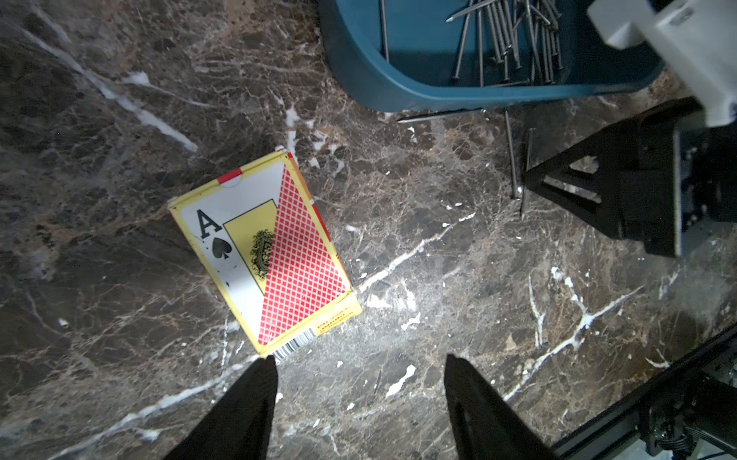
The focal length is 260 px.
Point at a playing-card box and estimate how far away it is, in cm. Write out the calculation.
Position in the image: (249, 221)
Endpoints: (226, 174), (310, 340)
Apparent size = √((310 - 226)² + (340 - 174)²) = 186 px
Real size ≈ 10.2 cm
Depth = focal length × real size / apparent size = 260 × 10.2 / 186 = 14.3 cm
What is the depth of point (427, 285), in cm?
20.5
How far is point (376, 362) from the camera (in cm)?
19.6
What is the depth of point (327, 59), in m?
0.166
